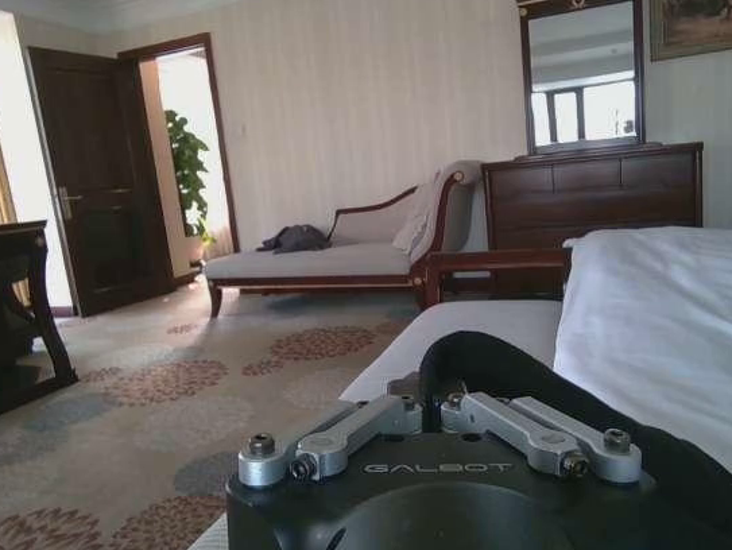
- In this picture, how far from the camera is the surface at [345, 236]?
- about 3.89 m
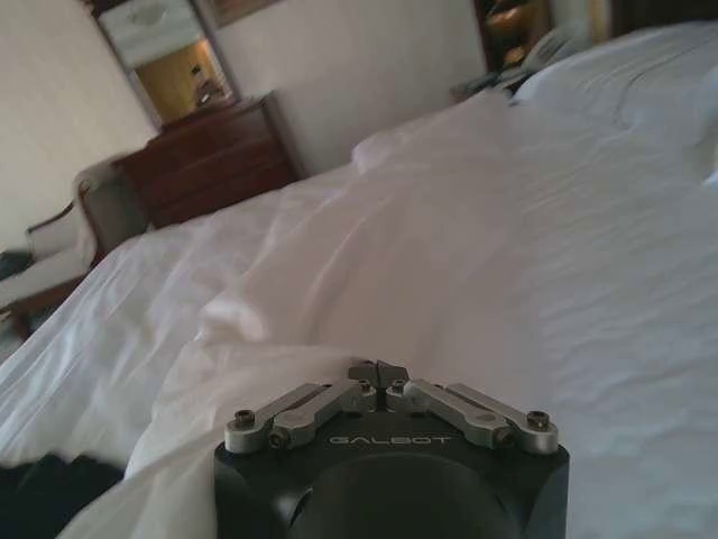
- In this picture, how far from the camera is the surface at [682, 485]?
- about 0.37 m
